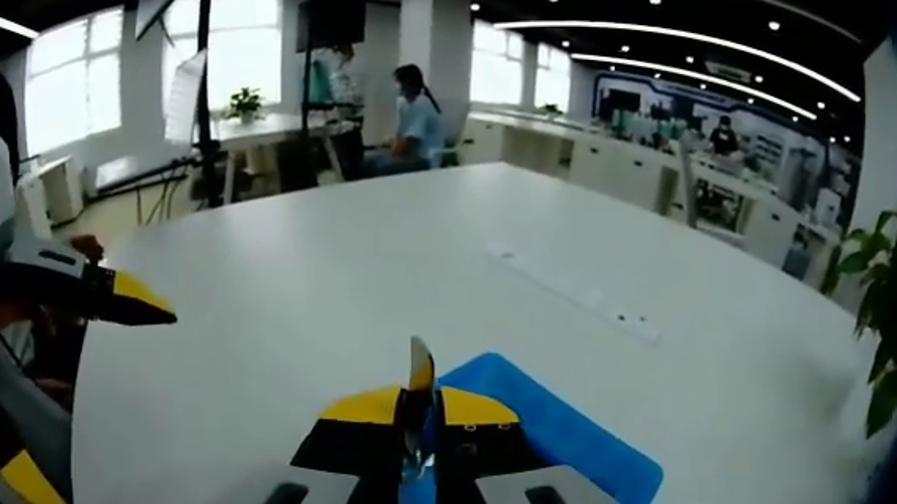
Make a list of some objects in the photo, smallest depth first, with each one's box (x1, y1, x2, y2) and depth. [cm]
1. white power strip: [487, 244, 661, 345], 38.9 cm
2. white cabinet: [612, 146, 662, 211], 205.6 cm
3. white cabinet: [568, 134, 615, 194], 236.0 cm
4. green potted plant: [229, 87, 262, 123], 277.1 cm
5. white cabinet: [460, 120, 504, 164], 321.7 cm

